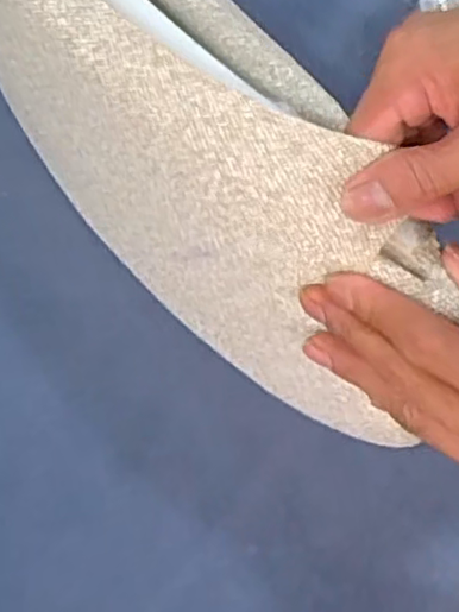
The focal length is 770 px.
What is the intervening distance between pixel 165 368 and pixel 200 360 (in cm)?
2.2

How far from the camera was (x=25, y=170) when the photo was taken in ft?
1.82

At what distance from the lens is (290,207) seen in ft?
0.98

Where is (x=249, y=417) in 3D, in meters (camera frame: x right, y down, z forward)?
(0.012, 0.066, 0.478)

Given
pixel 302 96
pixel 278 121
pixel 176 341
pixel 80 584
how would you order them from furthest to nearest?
pixel 176 341 → pixel 80 584 → pixel 302 96 → pixel 278 121

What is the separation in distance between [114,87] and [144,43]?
0.02 metres

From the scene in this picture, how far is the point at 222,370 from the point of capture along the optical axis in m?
0.48

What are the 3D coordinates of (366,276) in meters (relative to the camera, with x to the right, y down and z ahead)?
(0.052, -0.012, 0.293)

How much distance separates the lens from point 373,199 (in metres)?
0.28

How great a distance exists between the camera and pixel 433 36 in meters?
0.26

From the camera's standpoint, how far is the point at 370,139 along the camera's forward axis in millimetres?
277

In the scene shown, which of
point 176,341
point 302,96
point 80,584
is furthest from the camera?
point 176,341

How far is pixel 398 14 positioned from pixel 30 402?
0.41 metres

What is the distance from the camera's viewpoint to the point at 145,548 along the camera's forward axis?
454 millimetres

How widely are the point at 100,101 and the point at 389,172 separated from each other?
135 mm

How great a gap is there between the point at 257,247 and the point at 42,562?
23.9 cm

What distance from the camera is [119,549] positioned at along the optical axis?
45.5 cm

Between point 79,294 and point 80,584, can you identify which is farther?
point 79,294

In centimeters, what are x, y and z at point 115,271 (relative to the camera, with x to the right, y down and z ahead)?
(-7.5, -2.4, 51.7)

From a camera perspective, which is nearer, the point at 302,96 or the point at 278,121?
the point at 278,121

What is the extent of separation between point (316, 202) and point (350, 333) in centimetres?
5.3

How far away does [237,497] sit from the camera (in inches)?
18.21

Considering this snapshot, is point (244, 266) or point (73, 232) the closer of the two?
point (244, 266)
